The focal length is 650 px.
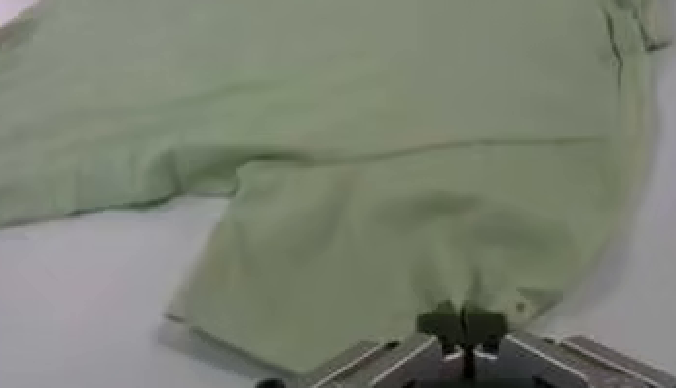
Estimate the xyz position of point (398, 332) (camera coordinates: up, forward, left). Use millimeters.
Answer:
(-53, 250, -24)

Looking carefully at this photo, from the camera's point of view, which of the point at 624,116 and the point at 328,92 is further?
the point at 328,92

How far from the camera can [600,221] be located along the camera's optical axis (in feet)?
0.870

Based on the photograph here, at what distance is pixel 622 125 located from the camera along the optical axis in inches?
12.16

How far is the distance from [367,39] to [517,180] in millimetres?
193

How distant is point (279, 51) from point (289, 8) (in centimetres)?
7.5

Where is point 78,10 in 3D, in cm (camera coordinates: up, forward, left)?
(17.1, 64.5, 23.7)

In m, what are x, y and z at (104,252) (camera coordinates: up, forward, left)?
(-0.029, 0.342, 0.113)

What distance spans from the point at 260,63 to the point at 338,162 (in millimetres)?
151

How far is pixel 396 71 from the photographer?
40.6 centimetres

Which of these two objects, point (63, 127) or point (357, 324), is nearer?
point (357, 324)

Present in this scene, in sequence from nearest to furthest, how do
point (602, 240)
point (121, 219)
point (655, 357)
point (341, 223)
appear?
point (655, 357) < point (602, 240) < point (341, 223) < point (121, 219)

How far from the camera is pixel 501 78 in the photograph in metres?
0.366

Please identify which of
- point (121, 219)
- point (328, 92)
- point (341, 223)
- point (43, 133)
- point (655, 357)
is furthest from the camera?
point (43, 133)

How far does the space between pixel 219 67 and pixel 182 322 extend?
0.781 ft

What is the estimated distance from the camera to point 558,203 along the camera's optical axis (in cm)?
27.8

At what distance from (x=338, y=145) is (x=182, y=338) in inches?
5.07

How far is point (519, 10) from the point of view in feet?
1.405

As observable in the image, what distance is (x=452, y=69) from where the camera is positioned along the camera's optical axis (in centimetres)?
38.8

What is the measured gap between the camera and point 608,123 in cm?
31.3

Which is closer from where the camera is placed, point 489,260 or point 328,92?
point 489,260

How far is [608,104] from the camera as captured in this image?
32.4 centimetres

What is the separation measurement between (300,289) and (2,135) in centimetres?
28.6
